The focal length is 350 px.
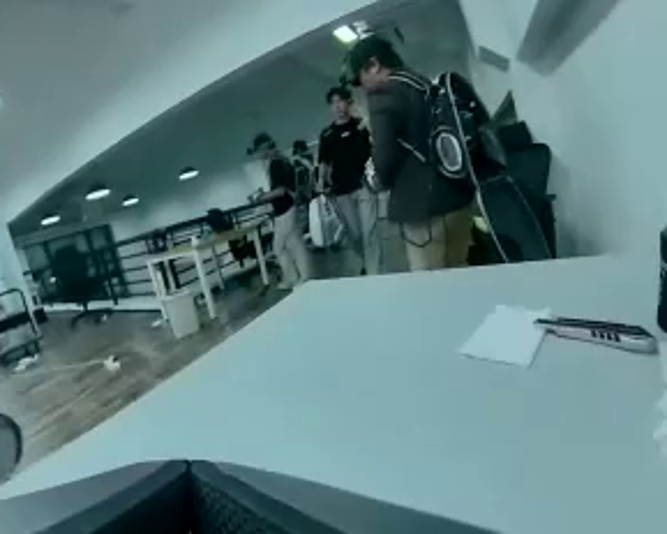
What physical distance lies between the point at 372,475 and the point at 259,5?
10.031 feet

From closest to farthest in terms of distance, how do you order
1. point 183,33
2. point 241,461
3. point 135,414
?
point 241,461 < point 135,414 < point 183,33

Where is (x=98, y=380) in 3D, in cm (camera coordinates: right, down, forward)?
(-168.3, 86.6, 209.9)

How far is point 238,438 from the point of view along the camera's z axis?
13.69 inches

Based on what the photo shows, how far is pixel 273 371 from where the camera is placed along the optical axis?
493mm

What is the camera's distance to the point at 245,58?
254.0 cm

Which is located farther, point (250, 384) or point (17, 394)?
point (17, 394)

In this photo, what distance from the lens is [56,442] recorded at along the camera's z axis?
4.548ft

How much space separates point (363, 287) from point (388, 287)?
2.39 inches

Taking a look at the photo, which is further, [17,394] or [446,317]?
[17,394]

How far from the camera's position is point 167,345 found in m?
2.617

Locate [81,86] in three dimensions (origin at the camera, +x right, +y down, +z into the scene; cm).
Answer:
(-267.5, -218.0, 304.3)

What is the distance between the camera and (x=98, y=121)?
3.117m

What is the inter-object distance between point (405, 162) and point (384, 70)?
42.0cm

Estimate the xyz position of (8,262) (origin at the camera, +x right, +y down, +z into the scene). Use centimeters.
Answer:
(-426.7, -11.5, 331.4)

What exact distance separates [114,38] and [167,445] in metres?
4.048

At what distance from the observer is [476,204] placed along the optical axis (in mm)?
1476

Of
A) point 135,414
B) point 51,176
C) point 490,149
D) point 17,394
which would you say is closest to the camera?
point 135,414

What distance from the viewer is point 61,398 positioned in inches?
72.43

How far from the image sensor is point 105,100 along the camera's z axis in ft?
9.898

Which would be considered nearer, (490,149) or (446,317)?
(446,317)

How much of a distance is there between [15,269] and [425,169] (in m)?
4.955

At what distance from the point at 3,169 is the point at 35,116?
3.725 ft
